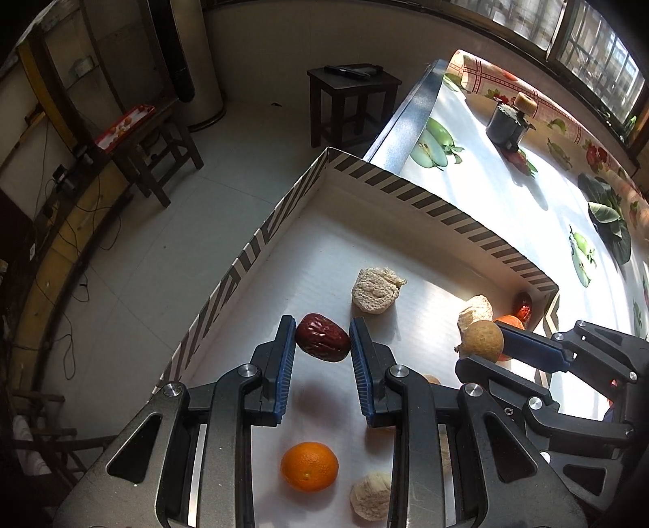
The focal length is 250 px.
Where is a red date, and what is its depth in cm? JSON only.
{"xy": [321, 338], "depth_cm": 11.1}
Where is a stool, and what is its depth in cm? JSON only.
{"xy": [339, 87], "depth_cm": 80.4}
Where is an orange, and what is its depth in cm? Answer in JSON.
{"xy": [309, 466], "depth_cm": 9.7}
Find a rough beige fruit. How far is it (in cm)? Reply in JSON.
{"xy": [483, 338], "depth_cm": 10.6}
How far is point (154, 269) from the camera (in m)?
0.977
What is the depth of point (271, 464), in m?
0.113
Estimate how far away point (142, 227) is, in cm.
106.6
